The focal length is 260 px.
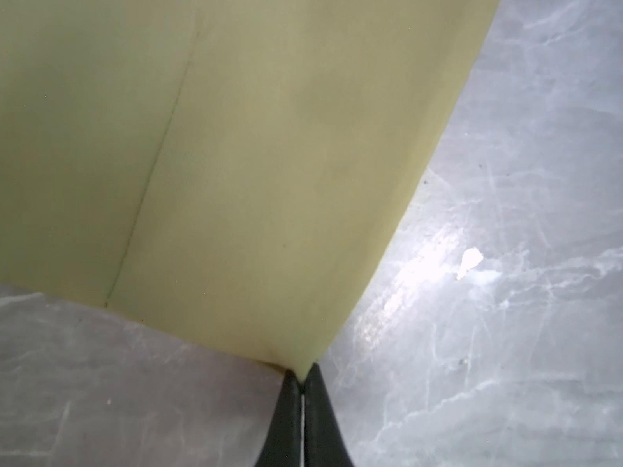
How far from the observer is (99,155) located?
0.095 m

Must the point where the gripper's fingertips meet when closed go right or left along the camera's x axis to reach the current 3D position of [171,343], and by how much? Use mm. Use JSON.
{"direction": "left", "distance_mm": 52}

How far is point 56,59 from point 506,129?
0.176 m

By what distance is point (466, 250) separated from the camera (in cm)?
11.0

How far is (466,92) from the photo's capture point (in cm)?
10.7

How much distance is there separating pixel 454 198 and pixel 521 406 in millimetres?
87

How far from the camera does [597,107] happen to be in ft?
0.366

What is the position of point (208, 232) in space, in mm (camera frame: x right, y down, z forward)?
(-40, 0, 100)

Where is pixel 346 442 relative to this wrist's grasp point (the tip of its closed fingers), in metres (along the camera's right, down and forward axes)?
(0.018, 0.031, 0.014)

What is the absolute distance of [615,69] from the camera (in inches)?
4.38

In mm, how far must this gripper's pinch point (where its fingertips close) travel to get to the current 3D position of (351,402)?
29

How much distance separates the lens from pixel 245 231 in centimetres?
10.1

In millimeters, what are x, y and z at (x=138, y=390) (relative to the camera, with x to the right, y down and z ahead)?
(-69, 58, 102)

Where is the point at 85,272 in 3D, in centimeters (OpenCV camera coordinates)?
(-8.7, 1.4, 9.8)

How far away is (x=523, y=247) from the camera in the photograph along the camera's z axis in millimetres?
111

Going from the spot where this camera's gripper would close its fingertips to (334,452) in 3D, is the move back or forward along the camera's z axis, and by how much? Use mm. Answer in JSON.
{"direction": "back", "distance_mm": 35}

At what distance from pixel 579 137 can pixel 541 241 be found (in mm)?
43

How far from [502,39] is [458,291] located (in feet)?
0.320

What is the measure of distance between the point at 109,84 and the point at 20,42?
0.114 ft

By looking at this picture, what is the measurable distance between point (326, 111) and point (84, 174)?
94 millimetres

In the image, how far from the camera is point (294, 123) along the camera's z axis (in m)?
0.099

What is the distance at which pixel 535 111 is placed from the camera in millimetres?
110
